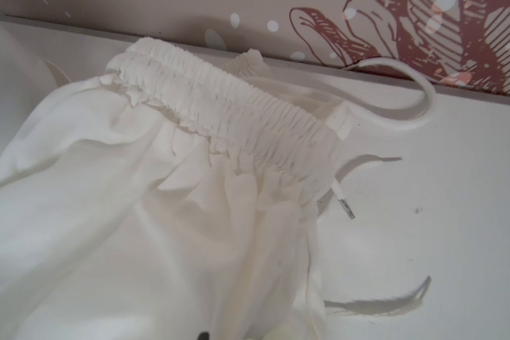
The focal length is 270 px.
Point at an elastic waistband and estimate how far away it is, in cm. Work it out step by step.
Location: (249, 121)
Edge pixels: (211, 140), (241, 79)
Size in pixels = sqrt((241 - 211)^2 + (140 - 79)^2) = 68 px
Physical size ≈ 3.6 cm
Distance = focal length * physical size / size in pixels = 270 * 3.6 / 68 = 14.3 cm
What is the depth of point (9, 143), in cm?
16.3
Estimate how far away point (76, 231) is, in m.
0.143
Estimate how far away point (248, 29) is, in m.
0.223
